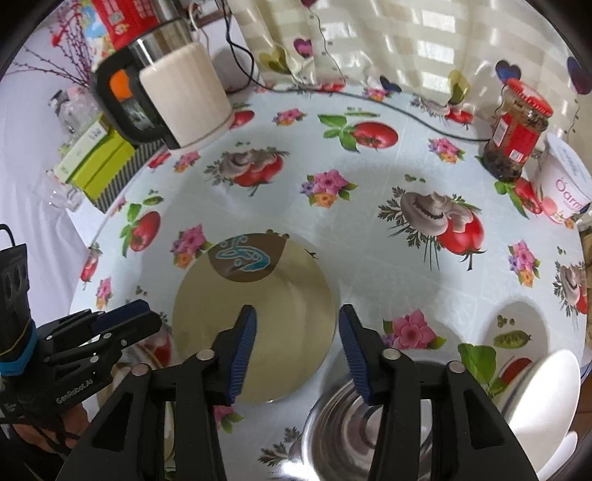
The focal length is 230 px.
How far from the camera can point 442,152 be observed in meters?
0.233

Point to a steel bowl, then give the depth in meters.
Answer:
[355, 433], 0.130 meters

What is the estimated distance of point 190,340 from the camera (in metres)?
0.180

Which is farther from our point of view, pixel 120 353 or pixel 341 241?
pixel 341 241

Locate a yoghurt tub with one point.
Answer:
(566, 181)

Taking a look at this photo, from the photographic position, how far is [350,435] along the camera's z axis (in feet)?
0.424

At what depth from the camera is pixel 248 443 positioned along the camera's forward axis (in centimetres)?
14.2

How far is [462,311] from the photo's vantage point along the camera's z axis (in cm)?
15.4

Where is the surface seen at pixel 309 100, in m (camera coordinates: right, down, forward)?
(0.025, -0.265, 0.337)

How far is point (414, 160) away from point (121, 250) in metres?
0.428

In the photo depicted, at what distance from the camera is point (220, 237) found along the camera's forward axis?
238 millimetres

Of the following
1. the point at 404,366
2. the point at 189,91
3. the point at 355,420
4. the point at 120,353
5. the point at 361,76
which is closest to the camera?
the point at 404,366

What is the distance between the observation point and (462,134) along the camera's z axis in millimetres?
242

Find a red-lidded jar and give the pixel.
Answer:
(518,130)

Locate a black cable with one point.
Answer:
(421, 120)

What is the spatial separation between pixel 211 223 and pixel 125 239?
0.169m

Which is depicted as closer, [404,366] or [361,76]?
[404,366]

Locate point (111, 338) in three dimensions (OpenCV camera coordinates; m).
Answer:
(-0.127, 0.060, 0.111)

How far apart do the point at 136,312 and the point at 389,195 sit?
0.272m

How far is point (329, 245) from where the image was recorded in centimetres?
20.8

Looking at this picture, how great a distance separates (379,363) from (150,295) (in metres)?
0.255
